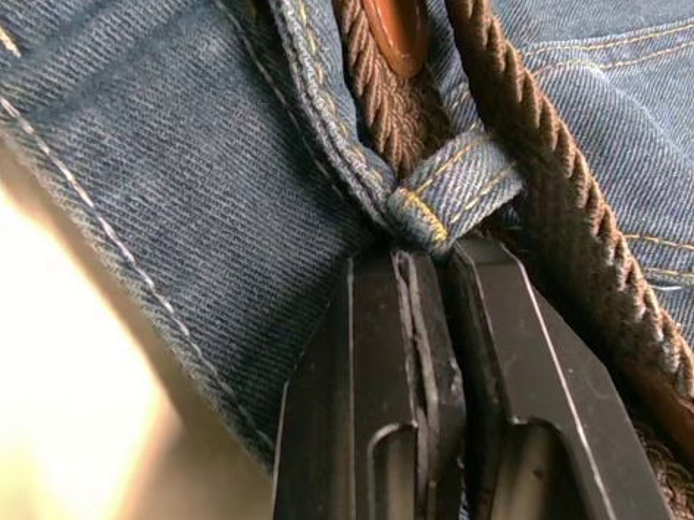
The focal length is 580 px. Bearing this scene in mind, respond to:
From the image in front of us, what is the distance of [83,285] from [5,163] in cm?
2.2

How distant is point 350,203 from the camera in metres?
0.093

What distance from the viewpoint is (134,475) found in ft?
0.283

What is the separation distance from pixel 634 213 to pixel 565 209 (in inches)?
1.12

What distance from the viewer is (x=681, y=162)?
0.114 meters

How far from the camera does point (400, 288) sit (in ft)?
0.252

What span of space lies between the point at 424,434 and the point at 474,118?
0.059 meters

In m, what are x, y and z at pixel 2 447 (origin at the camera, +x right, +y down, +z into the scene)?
(-0.048, 0.026, 0.082)

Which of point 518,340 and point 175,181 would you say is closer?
point 518,340

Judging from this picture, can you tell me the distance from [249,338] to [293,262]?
0.013 metres

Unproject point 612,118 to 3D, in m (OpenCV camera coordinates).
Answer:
(0.052, -0.028, 0.112)

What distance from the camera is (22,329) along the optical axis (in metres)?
0.087

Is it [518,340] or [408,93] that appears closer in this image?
[518,340]

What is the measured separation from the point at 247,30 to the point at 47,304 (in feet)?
0.169

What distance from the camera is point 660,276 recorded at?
0.101m

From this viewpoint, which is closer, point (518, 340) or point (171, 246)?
point (518, 340)

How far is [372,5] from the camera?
0.095 metres

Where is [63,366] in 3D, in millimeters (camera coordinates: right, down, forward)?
(-41, 16, 87)

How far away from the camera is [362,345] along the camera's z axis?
6.5 cm

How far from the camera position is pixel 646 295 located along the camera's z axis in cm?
8.0
